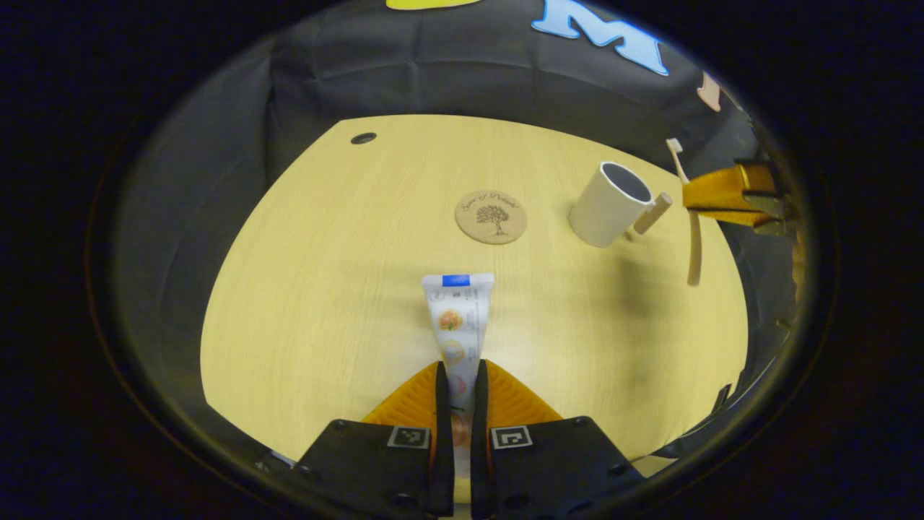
Q1. What distance separates the white cup at column 614, row 201 from the toothpaste at column 457, row 293? Report lengths in inches. Roughly is fine.
A1. 9

Q2. Hey, how wide's the round cork coaster at column 489, row 210? Report lengths in inches. Roughly is fine.
A2. 4

Q3. Give the depth of the toothpaste at column 457, row 293 relative to the camera. Report lengths in inches. Roughly is fine.
A3. 4

Q4. what depth is the round cork coaster at column 489, row 210 at
Report lengths in inches. Roughly is fine.
A4. 12

